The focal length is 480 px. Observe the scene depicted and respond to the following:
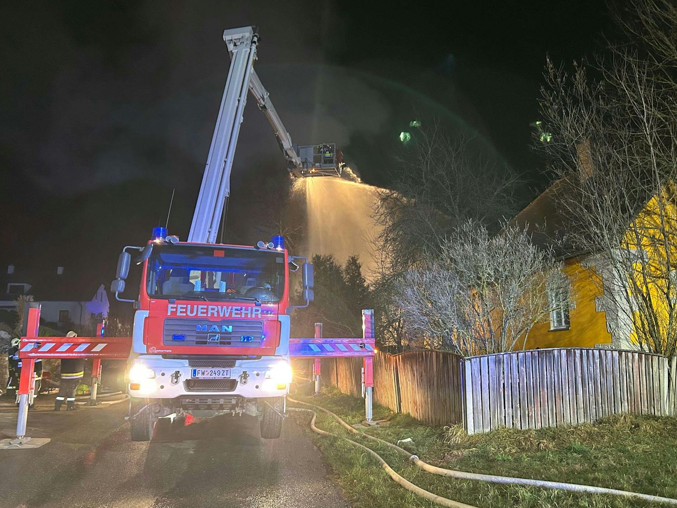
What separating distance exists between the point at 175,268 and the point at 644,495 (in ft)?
20.9

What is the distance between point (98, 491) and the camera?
5042mm

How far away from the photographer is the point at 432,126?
20107mm

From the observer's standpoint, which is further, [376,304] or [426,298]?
[376,304]

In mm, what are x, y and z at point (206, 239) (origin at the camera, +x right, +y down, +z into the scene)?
(-2775, -304, 10104)

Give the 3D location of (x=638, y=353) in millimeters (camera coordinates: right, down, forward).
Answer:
(5144, 1715, 8253)

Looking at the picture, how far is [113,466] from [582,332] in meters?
12.5

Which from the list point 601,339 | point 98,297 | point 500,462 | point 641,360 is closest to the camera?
point 500,462

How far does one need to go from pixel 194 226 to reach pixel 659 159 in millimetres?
9453

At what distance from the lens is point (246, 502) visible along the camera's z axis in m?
4.73

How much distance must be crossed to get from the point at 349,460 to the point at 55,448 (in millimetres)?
4325

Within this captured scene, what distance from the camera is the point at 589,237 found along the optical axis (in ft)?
41.7

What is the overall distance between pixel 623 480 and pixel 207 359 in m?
5.12

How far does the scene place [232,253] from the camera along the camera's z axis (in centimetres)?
749

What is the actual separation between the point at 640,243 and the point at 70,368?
12.1m

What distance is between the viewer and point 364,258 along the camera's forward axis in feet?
99.0

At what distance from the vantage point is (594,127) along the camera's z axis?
10.1m

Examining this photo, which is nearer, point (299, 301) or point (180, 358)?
point (180, 358)

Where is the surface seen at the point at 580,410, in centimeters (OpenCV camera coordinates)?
(385, 249, 763)

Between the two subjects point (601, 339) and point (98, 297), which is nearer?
point (601, 339)

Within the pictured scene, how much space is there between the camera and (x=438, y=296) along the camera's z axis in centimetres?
1096

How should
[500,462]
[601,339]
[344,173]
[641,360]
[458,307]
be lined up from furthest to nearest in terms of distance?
[344,173], [601,339], [458,307], [641,360], [500,462]

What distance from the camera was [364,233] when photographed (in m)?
28.2
